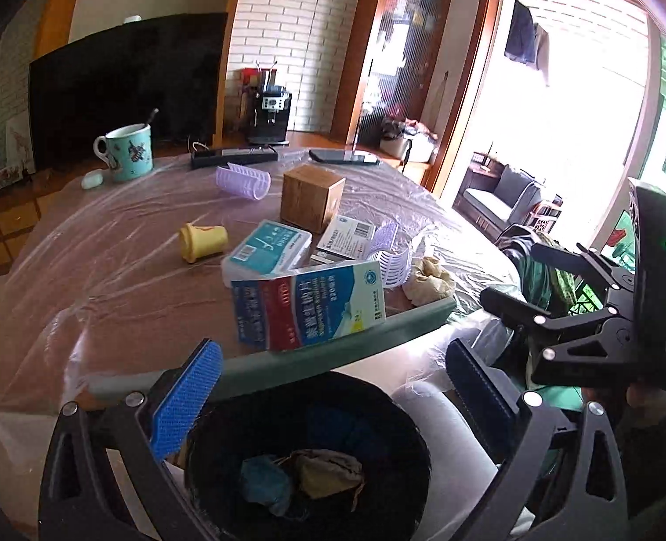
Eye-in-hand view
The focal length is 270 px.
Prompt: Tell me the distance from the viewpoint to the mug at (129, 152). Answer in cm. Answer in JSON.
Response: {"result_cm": 29.8}

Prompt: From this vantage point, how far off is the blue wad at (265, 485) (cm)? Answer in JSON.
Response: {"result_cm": 26.0}

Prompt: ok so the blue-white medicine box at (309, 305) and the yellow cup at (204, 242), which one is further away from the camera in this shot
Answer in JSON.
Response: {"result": "yellow cup"}

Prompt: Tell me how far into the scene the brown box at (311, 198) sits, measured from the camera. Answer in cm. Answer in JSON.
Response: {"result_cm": 27.8}

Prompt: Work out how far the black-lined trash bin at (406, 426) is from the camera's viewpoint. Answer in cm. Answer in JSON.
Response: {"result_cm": 24.4}

